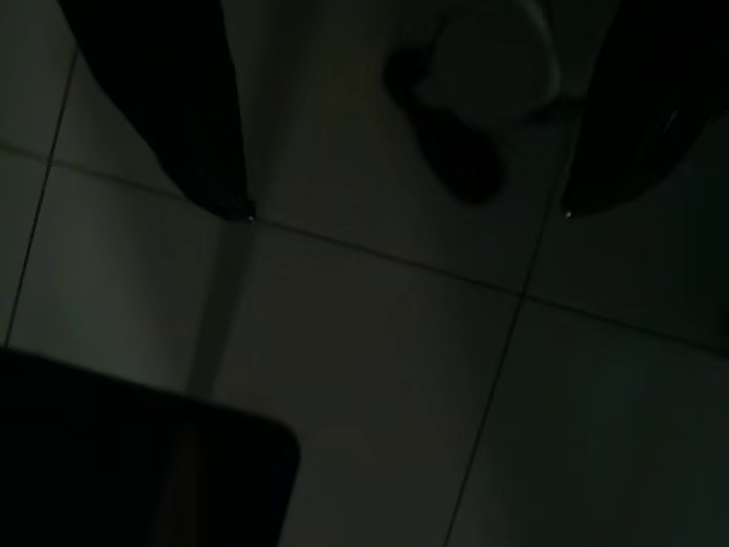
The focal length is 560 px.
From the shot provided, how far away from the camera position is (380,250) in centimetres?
66.4

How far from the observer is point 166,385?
68.2cm

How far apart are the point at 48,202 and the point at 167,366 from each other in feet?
0.797

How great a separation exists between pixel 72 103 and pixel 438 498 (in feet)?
2.136

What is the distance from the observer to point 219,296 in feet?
2.205

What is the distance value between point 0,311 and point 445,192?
562 mm

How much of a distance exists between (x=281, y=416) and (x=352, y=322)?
145mm

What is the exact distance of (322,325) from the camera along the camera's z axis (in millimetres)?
674

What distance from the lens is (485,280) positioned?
2.185ft

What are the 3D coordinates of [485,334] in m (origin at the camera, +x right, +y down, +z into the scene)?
(0.145, 0.073, 0.673)

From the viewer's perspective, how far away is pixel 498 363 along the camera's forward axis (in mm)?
678

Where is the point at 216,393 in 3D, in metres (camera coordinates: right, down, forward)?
(-0.181, 0.147, 0.682)

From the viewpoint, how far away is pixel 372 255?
66.4cm

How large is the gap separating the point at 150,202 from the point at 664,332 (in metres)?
0.636

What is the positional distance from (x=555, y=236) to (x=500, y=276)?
0.258 feet

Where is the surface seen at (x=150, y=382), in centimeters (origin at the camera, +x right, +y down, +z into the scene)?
(-26.3, 13.3, 68.2)

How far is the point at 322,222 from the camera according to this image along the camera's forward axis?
0.662 meters

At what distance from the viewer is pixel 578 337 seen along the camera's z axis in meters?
0.673
